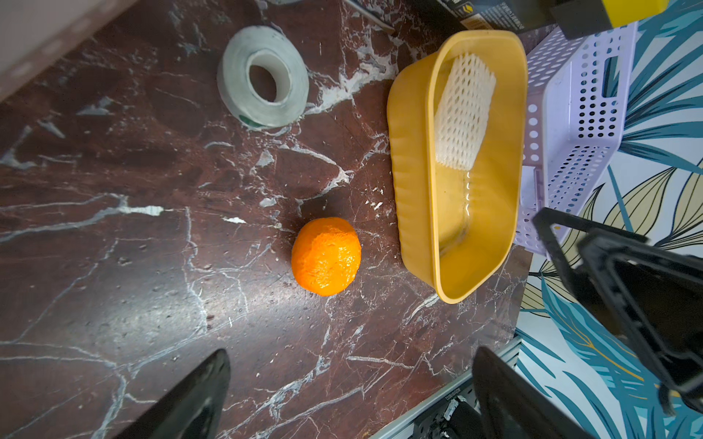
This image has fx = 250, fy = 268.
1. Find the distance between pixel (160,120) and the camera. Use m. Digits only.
0.151
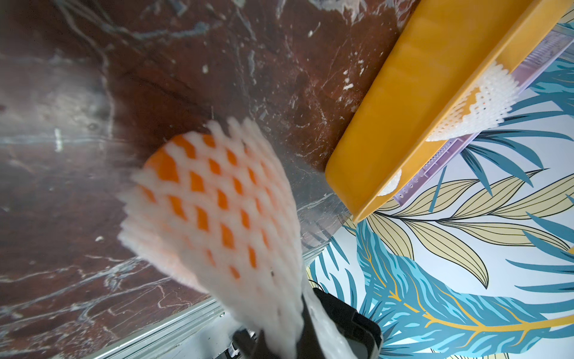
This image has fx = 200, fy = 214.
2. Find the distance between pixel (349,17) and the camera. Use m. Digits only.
0.118
